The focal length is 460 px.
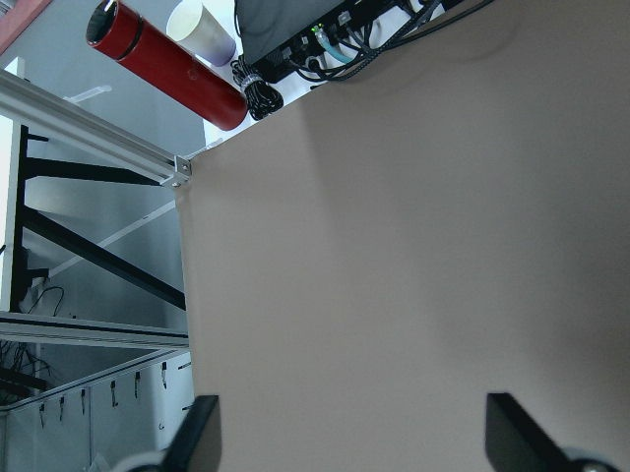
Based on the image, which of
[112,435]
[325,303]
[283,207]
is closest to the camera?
[325,303]

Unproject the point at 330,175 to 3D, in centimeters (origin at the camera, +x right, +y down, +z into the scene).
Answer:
(1.6, -6.9, 49.8)

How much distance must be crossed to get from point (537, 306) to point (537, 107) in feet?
0.580

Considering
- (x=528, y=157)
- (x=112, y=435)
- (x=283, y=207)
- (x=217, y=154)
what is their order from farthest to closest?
(x=112, y=435), (x=217, y=154), (x=283, y=207), (x=528, y=157)

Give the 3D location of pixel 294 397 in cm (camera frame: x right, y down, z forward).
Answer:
(-2.0, 15.8, 45.5)

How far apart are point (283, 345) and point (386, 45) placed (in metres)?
0.323

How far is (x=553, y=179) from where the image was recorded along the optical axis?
15.22 inches

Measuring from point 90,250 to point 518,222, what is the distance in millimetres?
1116

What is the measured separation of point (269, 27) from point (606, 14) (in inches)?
16.21

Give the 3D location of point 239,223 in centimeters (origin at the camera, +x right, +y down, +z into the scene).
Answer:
(-9.0, -1.8, 54.4)

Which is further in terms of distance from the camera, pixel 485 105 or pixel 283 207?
pixel 283 207

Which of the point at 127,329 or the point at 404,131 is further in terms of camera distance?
the point at 127,329

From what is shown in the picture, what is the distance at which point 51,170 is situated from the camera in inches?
48.35

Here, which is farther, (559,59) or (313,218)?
(313,218)

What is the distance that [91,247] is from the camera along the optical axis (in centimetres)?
121.1

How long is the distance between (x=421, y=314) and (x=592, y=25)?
0.975ft

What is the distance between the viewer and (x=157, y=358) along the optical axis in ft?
4.945

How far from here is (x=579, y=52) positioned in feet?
1.318

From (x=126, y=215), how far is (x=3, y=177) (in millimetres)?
893

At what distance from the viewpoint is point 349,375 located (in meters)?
0.433

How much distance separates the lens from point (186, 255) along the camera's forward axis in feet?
1.876

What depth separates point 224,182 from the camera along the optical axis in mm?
572

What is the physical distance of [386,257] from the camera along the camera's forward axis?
1.457 feet
